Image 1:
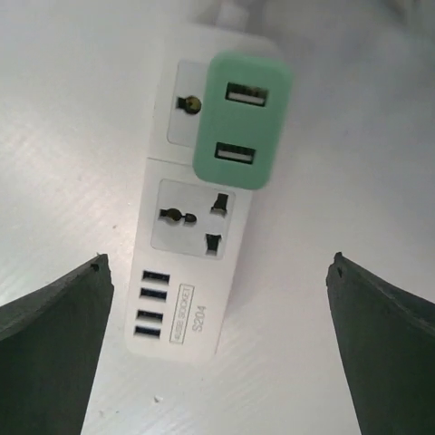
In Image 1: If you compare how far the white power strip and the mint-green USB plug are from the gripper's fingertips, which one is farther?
the mint-green USB plug

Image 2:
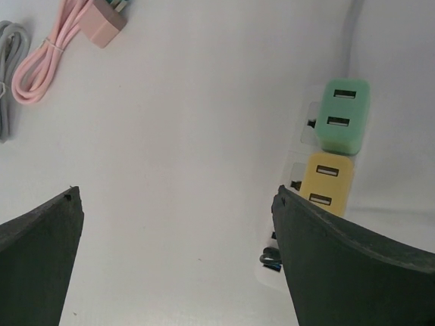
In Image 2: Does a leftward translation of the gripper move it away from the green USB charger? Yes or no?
yes

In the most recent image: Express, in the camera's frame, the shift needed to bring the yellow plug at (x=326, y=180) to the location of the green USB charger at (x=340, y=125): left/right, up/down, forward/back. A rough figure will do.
1 cm to the right, 3 cm up and 0 cm forward

